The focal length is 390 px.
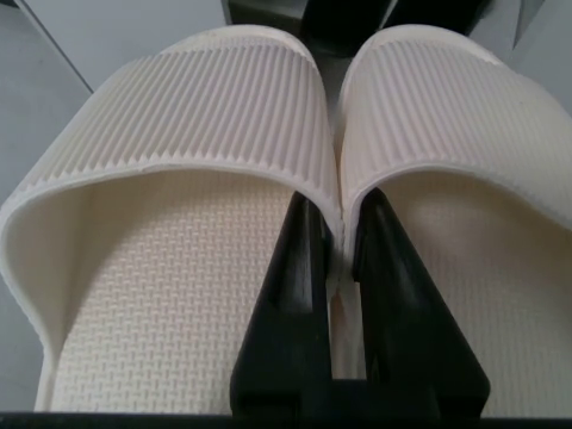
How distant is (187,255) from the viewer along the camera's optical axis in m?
0.14

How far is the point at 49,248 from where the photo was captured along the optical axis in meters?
0.14

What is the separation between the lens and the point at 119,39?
478 mm

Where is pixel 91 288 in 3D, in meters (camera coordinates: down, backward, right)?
(0.027, -0.144, -0.070)

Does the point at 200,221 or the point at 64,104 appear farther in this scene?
the point at 64,104

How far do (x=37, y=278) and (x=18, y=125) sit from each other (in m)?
0.97

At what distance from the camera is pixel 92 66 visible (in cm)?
55.5

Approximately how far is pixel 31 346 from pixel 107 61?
1.752 ft

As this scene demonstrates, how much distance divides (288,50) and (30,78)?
40.71 inches

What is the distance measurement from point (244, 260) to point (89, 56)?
52.6cm

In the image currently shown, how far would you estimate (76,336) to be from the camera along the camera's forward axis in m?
0.13

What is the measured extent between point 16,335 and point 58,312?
2.478 feet

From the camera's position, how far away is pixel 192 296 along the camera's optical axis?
0.13 m

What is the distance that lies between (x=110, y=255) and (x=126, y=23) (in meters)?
0.39

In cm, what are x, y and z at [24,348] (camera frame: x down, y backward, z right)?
(24.3, -73.2, -47.3)

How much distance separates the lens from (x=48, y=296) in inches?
5.35

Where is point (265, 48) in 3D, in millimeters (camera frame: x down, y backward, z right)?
(-74, -173, -9)

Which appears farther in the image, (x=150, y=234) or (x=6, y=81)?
(x=6, y=81)

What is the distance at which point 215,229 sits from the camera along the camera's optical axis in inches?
5.64

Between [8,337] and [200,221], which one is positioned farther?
[8,337]

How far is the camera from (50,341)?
134 mm
